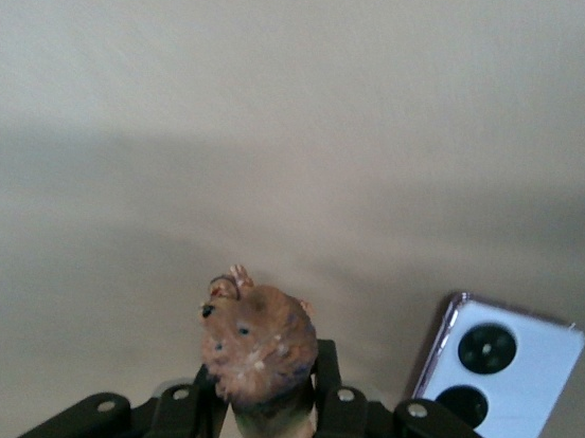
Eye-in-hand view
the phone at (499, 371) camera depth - 22.2 cm.
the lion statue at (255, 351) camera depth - 10.8 cm.
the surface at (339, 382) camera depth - 12.8 cm.
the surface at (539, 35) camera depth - 19.9 cm.
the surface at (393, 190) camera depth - 21.7 cm.
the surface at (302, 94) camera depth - 20.8 cm.
